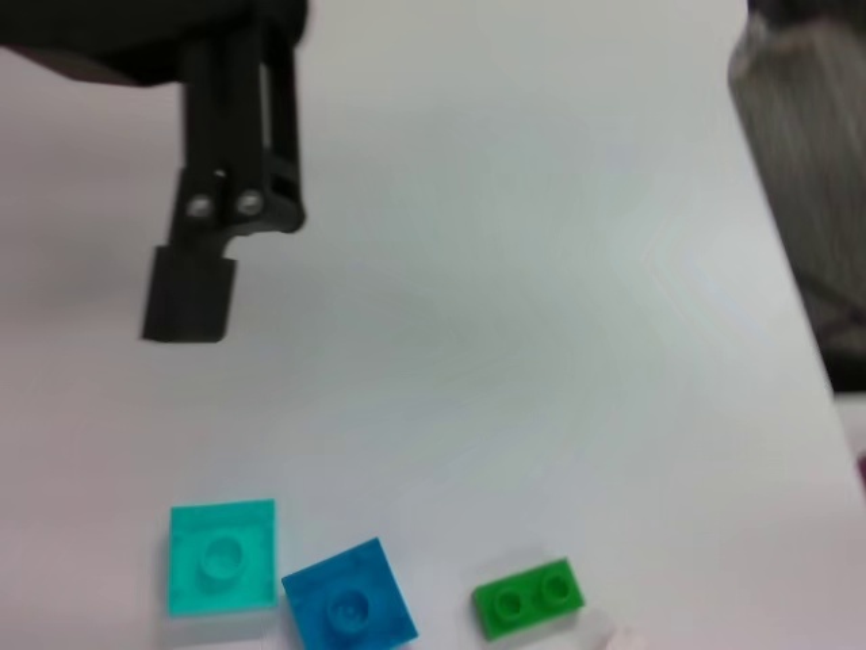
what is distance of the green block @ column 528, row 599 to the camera 252 mm.
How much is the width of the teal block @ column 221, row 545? 30 mm.
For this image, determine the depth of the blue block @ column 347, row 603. 246 mm.
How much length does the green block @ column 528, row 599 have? 32 mm.
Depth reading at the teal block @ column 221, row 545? 251 mm.
